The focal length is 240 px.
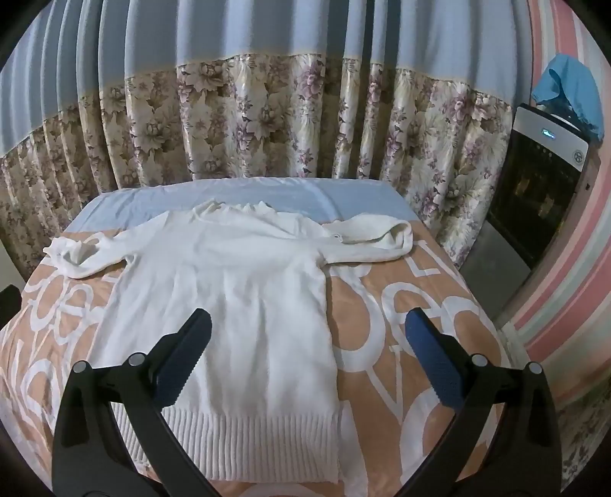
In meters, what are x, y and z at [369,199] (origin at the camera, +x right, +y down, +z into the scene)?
(0.173, -0.122, 0.613)

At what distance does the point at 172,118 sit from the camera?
0.73m

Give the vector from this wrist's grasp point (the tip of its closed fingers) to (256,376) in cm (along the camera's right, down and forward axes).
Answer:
(-6.0, 11.9, 11.5)

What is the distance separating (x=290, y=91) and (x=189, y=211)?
0.55m

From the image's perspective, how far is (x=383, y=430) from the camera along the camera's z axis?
0.641ft

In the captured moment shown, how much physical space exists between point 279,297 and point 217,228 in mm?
227

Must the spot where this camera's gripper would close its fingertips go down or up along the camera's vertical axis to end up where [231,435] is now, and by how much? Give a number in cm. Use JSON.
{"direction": "down", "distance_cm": 16.7}

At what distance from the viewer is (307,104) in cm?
67.0

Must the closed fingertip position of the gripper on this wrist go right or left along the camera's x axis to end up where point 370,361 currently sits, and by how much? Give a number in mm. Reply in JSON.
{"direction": "right", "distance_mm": 84}

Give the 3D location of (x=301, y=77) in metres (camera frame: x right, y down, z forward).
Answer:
(-0.014, -0.547, 0.631)

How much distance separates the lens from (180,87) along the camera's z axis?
1.960 feet

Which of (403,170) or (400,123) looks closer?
(400,123)

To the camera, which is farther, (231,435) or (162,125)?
(162,125)

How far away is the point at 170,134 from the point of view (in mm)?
761

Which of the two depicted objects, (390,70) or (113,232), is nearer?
(113,232)

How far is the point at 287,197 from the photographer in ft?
1.97

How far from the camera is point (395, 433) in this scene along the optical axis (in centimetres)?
19.1

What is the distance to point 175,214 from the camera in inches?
19.56

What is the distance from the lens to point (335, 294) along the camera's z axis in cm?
36.0

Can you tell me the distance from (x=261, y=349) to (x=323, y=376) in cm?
8.4

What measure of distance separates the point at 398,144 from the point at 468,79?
0.38 metres

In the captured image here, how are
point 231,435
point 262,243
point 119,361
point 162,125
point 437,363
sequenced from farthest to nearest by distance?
point 162,125, point 262,243, point 119,361, point 231,435, point 437,363

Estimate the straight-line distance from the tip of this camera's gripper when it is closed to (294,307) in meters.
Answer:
0.21

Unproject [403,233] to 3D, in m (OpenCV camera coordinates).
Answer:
(0.202, -0.024, 0.461)

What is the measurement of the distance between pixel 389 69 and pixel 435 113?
23.2 centimetres

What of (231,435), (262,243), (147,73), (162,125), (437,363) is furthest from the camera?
(162,125)

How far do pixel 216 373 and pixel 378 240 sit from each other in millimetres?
373
